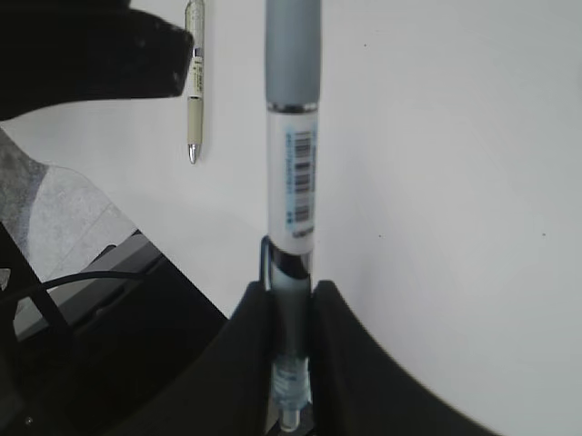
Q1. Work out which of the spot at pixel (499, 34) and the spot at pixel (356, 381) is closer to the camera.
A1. the spot at pixel (356, 381)

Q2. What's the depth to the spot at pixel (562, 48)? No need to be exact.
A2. 13 in

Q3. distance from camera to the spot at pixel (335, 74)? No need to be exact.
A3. 14 in

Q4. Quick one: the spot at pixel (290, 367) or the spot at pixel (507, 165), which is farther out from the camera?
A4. the spot at pixel (507, 165)

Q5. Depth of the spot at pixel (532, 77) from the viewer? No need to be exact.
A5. 14 in

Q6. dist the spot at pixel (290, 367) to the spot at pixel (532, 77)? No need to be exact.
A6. 13 in

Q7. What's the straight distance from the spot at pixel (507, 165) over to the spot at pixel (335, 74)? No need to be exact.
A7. 6 in

